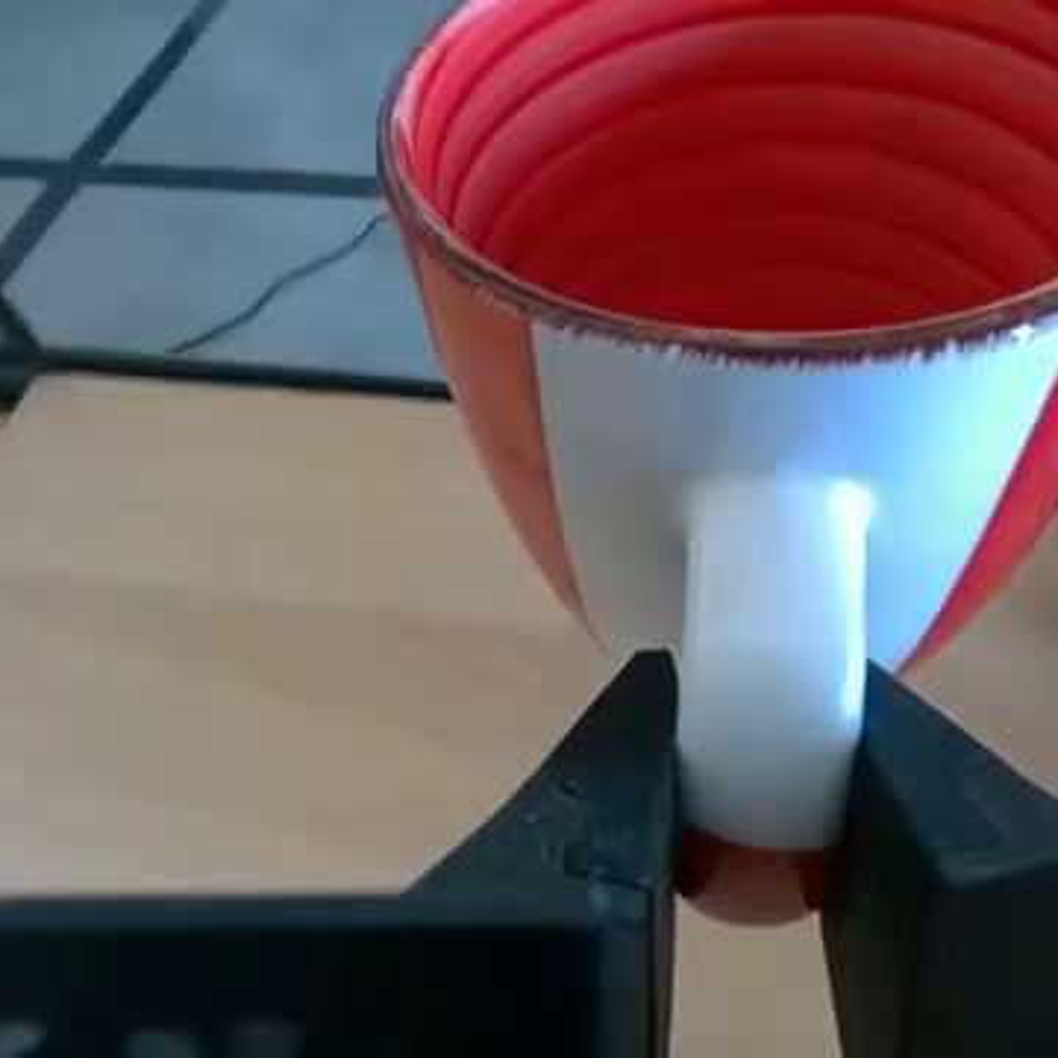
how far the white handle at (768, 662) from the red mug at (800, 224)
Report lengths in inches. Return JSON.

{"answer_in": 3.4}

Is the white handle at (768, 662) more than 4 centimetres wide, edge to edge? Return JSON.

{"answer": false}

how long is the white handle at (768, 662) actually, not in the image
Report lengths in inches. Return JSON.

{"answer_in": 1.3}

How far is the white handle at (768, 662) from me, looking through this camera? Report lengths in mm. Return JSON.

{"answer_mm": 81}

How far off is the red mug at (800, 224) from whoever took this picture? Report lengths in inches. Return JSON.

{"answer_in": 5.6}

